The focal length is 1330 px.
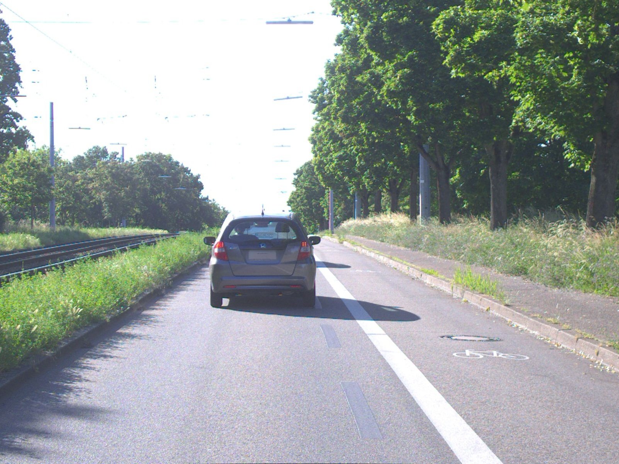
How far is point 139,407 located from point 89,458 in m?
2.06

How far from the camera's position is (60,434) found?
351 inches

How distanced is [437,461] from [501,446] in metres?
0.79

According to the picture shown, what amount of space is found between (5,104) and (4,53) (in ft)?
10.5

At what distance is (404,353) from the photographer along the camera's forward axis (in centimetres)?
1413

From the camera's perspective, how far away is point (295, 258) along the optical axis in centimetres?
1976

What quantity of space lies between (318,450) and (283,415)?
1523 mm

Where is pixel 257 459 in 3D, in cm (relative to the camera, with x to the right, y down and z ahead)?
(-31, 138, 809)

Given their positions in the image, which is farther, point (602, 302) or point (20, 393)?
point (602, 302)

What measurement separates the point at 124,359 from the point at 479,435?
17.5 ft

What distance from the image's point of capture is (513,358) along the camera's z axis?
13985 millimetres

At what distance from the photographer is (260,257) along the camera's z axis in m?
19.7

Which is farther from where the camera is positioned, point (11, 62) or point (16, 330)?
point (11, 62)

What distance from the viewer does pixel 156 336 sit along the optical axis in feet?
51.9

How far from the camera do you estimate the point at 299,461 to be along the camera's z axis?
8017 millimetres

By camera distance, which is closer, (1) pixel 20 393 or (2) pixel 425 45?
(1) pixel 20 393

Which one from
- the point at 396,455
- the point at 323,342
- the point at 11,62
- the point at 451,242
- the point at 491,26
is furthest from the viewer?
the point at 11,62

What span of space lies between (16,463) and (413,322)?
10778mm

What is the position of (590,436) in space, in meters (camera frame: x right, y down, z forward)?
(1.91, 1.38, 9.02)

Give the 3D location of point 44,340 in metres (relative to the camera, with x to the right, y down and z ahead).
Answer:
(-2.49, 1.02, 12.46)

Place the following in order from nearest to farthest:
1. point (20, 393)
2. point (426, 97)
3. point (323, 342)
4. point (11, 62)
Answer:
1. point (20, 393)
2. point (323, 342)
3. point (426, 97)
4. point (11, 62)

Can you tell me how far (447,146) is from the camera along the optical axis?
51403 millimetres

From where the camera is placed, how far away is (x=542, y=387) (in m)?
11.7
